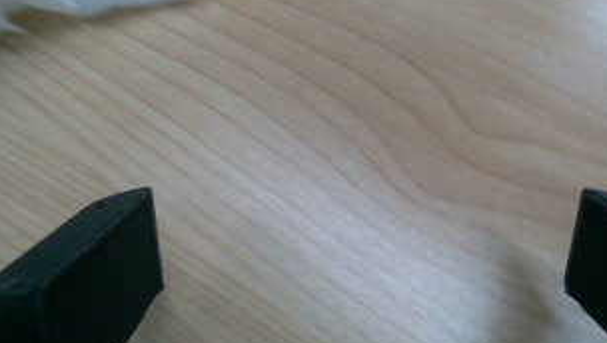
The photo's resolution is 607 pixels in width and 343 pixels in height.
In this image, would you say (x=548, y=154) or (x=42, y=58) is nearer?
(x=548, y=154)

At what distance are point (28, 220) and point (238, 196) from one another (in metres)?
0.058

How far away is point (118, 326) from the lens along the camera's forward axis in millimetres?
75

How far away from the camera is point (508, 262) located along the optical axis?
0.109 meters

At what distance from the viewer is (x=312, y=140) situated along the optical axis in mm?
128

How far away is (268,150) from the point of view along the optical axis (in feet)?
0.417

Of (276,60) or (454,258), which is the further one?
(276,60)

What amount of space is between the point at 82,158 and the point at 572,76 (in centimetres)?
15.1

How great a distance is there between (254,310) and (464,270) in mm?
54

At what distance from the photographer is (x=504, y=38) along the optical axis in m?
0.140

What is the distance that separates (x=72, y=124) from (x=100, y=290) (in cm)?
8.2

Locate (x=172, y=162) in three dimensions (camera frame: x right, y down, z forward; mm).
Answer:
(-38, -3, 127)

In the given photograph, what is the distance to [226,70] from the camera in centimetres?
14.1

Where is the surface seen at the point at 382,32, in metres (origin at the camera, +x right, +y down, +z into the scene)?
(0.026, -0.046, 0.144)

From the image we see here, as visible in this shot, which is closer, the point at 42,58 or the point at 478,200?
the point at 478,200

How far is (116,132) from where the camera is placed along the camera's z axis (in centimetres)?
13.3

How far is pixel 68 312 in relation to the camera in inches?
2.45

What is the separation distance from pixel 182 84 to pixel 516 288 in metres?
0.113

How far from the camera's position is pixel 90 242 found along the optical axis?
68 mm

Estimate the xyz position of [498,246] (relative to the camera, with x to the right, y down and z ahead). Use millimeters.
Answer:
(51, 20, 111)

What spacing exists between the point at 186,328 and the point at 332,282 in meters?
0.038
